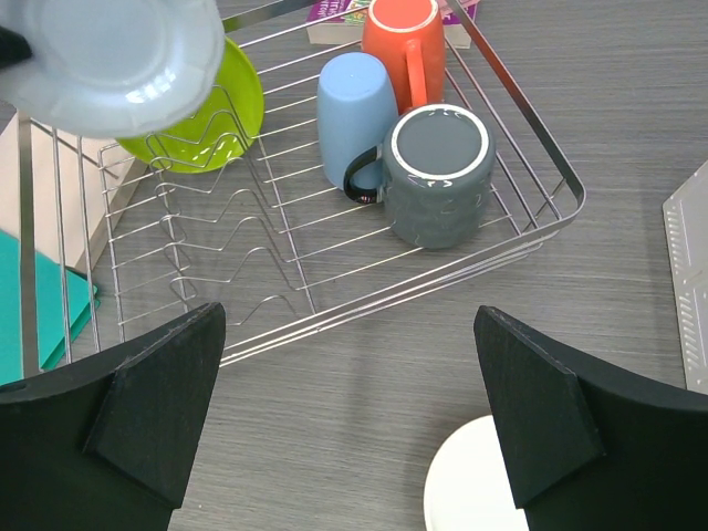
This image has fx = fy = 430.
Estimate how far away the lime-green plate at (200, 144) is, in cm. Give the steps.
Physical size ≈ 14.2 cm
Edges: (157, 168), (257, 74)
Apparent size = √((257 − 157)² + (168 − 74)²) = 137 px
Depth = focal length × physical size / apparent size = 430 × 14.2 / 137 = 44.6 cm
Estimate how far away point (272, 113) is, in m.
0.504
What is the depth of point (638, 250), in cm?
38.0
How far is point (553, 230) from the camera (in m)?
0.286
